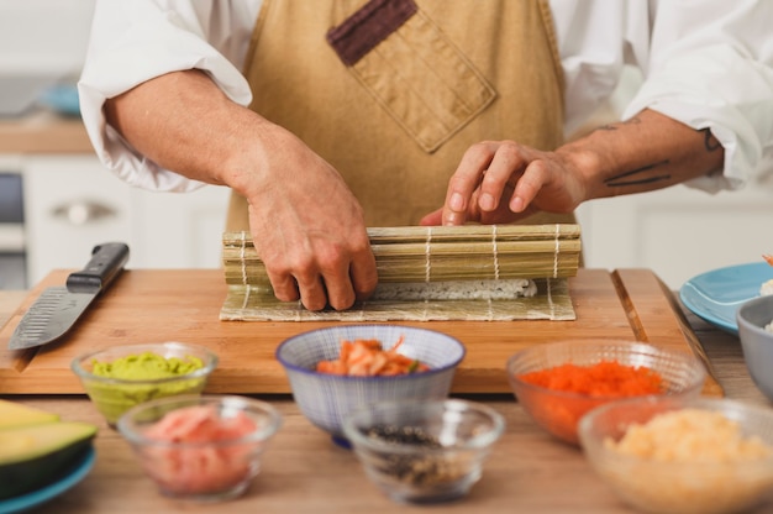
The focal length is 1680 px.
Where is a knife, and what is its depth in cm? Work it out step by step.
Position in the image: (69, 298)
Edge pixels: (10, 349), (126, 245)
Span in the image = √((126 − 10)² + (349 − 245)²) = 156 px
True span ≈ 11.5 cm
Distance = focal length × true span / span in the image = 1680 × 11.5 / 156 = 123.8 cm
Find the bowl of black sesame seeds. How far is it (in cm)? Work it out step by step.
Position in the image: (424, 446)
Edge pixels: (352, 447), (498, 439)
Span in the image = √((498 − 352)² + (447 − 439)²) = 146 px
True span ≈ 7.9 cm
Distance = focal length × true span / span in the image = 1680 × 7.9 / 146 = 90.9 cm
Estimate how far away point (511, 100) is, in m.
1.450
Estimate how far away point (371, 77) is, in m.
1.428
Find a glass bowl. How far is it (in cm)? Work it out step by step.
Position in the image: (593, 353)
Edge pixels: (514, 391), (701, 363)
Span in the image = √((701 − 514)² + (391 − 363)²) = 189 px
True span ≈ 11.5 cm
Distance = focal length × true span / span in the image = 1680 × 11.5 / 189 = 102.2 cm
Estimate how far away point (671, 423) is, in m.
0.908
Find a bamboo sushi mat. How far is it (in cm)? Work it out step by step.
Position in the image: (427, 265)
Edge pixels: (230, 287), (578, 265)
Span in the image = √((578 − 230)² + (287 − 265)²) = 349 px
True span ≈ 25.7 cm
Distance = focal length × true span / span in the image = 1680 × 25.7 / 349 = 123.7 cm
